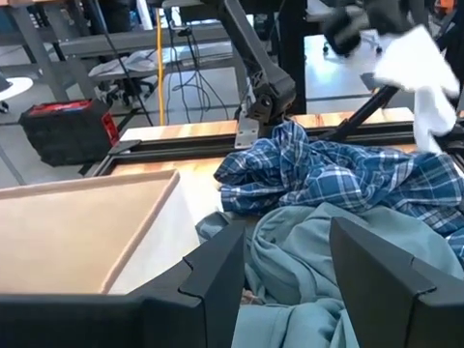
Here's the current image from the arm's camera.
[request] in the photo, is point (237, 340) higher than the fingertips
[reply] no
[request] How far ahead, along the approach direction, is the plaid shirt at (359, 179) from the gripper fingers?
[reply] 0.285 meters
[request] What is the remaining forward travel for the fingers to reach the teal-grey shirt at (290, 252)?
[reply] 0.216 meters
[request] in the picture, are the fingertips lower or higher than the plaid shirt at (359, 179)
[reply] lower
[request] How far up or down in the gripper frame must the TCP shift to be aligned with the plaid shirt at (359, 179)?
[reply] 0.086 meters down
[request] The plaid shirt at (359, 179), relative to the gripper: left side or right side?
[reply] right
